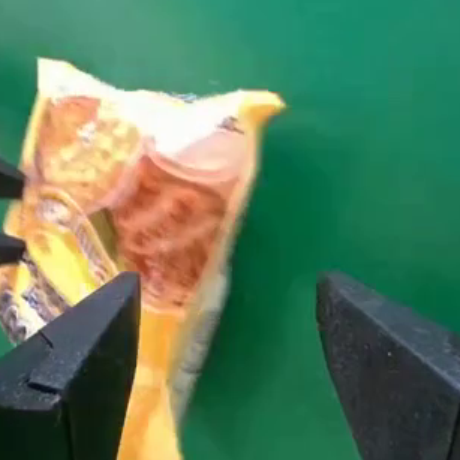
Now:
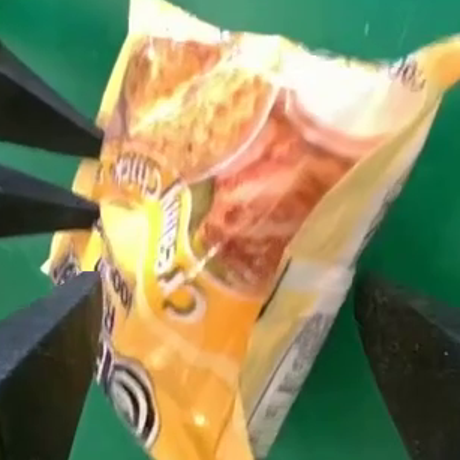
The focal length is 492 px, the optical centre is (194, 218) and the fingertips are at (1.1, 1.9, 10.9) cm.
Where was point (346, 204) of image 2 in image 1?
[216, 223]
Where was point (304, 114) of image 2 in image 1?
[165, 151]
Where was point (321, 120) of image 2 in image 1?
[177, 154]
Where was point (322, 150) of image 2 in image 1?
[181, 182]
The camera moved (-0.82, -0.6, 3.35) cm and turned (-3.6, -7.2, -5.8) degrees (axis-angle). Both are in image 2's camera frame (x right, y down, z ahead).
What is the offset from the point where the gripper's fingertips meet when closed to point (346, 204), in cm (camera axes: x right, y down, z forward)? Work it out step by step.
Match in image 1: (216, 223)
Lens distortion: small
Without the rotation = (216, 223) rotated by (3.6, 7.2, 5.8) degrees = (280, 197)
Shift in x = 280 - 346 = -66 px
Pixels from centre = 280 - 194 = 86 px
Depth = (focal length * move right - pixels from centre * move ahead) / shift = (492 * (-0.82) - 86 * 3.35) / (-66) = (-403.44 - 288.1) / (-66) = -691.54 / (-66) = 10.5 cm
Right of the camera = (x - centre x) * depth / focal length = (346 - 194) * 10.5 / 492 = 3.2 cm
Down from the camera = (y - centre y) * depth / focal length = (204 - 218) * 10.5 / 492 = -0.3 cm
From the fingertips = (right, down, depth) - fingertips = (3.2, -0.3, 10.5) - (1.1, 1.9, 10.9) = (2.1, -2.2, -0.4) cm
Between the fingers? no
